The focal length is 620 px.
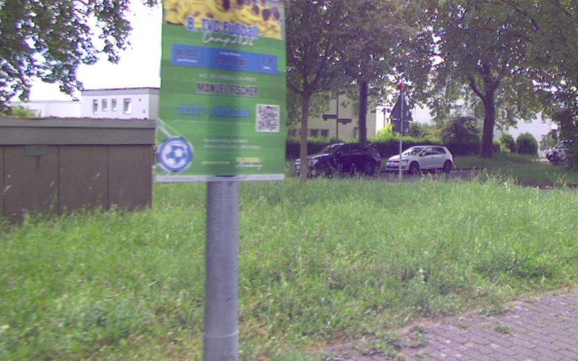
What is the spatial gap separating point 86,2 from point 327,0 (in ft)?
49.8

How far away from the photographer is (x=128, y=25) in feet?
89.9

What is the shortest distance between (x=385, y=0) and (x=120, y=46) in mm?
17040

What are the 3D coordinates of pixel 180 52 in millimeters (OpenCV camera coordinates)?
(-531, -618, 3170)

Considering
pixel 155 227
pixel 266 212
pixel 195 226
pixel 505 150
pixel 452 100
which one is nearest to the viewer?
pixel 155 227

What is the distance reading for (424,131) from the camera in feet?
190

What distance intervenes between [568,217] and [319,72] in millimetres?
7775

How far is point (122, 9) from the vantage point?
25.9 metres

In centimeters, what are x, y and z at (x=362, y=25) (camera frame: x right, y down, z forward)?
(160, -323, 1323)

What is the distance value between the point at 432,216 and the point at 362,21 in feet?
25.1

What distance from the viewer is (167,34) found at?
10.2ft

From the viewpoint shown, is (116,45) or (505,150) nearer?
(116,45)

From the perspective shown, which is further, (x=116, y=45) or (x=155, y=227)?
(x=116, y=45)

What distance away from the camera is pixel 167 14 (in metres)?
3.11

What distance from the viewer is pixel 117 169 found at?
2956cm

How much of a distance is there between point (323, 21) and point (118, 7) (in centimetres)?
1481

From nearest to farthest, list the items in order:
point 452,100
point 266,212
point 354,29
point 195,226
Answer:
point 195,226 < point 266,212 < point 354,29 < point 452,100

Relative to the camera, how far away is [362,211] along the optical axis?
817 centimetres

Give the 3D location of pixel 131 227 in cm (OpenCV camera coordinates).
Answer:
(-180, 52, 767)

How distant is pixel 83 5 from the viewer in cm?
2423

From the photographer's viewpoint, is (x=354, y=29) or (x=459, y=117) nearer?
(x=354, y=29)

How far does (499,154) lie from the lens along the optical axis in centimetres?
4336

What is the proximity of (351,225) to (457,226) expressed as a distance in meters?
1.18
